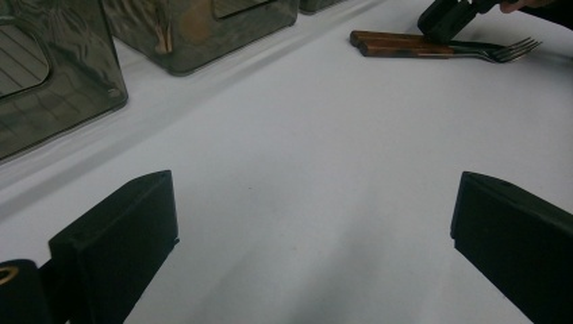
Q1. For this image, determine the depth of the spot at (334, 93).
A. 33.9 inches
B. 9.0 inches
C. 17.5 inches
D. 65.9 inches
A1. B

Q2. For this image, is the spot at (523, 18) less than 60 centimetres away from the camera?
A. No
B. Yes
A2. B

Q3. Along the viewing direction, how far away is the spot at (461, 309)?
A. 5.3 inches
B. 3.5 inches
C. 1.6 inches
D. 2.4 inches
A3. A

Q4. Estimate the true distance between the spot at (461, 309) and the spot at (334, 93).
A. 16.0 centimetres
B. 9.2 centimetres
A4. A

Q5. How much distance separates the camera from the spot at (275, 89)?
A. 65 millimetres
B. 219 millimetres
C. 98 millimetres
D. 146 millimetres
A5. B

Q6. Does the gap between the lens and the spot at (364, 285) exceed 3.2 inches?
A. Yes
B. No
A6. A

